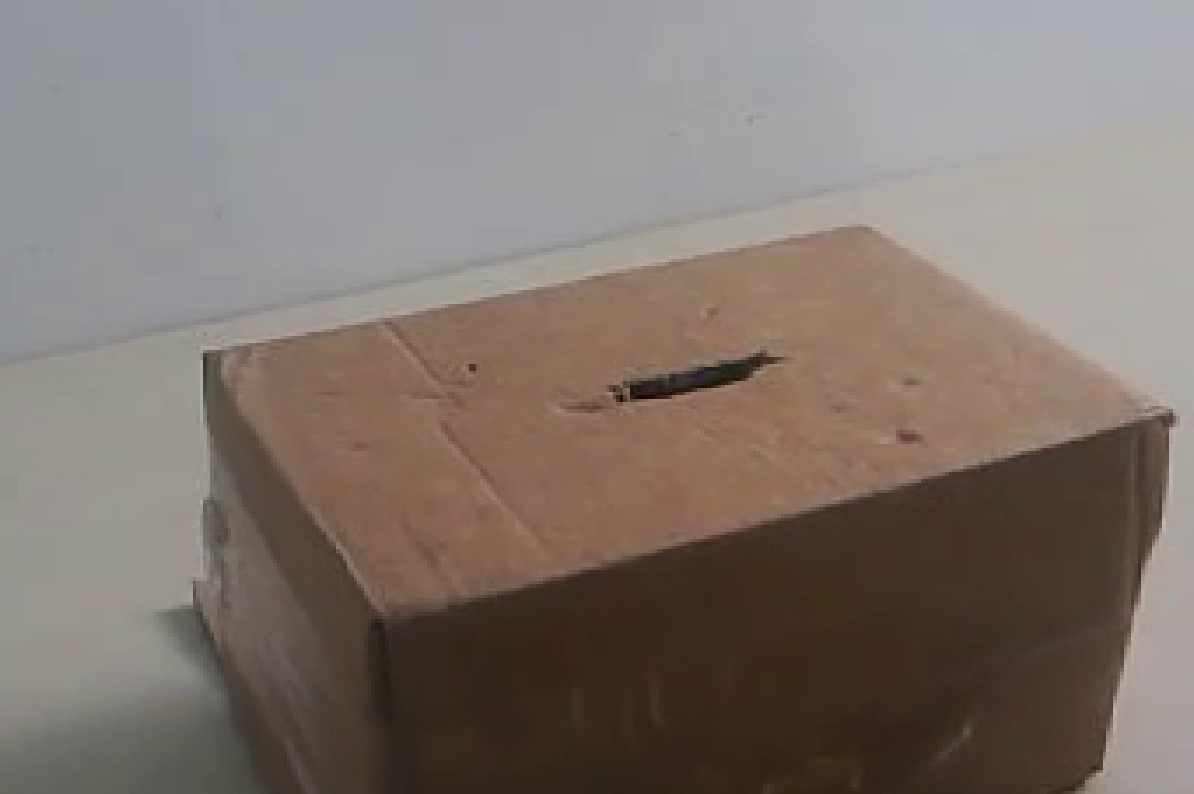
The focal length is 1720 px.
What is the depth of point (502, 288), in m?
0.71
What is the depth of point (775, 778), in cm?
38.4
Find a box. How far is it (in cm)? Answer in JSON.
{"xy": [754, 547], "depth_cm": 35.1}
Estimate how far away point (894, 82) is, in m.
0.79
